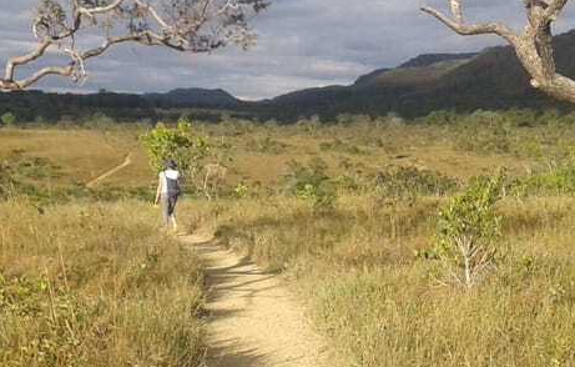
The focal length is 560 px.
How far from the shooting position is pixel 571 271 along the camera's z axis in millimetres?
6116

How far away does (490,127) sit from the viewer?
7795 cm

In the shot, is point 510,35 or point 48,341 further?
point 48,341

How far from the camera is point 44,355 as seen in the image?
3981 mm

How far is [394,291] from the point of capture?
19.6ft

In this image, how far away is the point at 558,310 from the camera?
4.87 metres

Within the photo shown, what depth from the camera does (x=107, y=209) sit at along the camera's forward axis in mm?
14847

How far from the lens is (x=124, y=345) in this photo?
439 cm

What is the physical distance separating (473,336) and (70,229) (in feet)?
25.9

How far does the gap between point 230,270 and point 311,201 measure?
4.00 meters

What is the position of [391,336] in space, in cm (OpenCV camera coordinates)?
(88, 130, 466)

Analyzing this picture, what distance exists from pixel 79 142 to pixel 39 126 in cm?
2177

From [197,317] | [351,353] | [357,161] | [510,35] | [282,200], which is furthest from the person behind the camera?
[357,161]

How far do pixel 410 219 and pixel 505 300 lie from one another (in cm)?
548

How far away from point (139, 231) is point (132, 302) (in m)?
5.28

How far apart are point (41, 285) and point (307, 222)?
676 centimetres

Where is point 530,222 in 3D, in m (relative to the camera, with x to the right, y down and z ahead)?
(4.28, 0.71, 9.72)

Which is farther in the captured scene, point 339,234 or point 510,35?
point 339,234

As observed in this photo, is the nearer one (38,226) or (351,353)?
(351,353)

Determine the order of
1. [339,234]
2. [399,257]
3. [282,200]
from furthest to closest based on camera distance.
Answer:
1. [282,200]
2. [339,234]
3. [399,257]

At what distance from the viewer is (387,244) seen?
28.2 ft

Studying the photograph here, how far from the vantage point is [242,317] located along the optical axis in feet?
21.5

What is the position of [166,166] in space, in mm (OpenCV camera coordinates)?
(-2664, -346, 12576)
